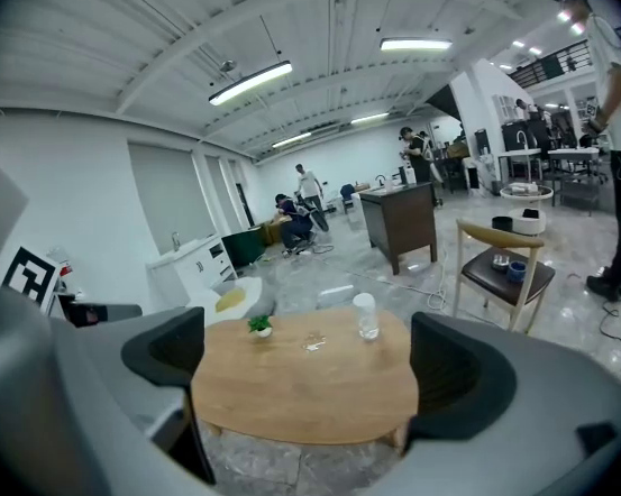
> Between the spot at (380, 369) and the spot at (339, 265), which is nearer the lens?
the spot at (380, 369)
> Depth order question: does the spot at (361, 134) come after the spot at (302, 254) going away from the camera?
yes
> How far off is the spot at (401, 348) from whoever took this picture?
about 0.44 m
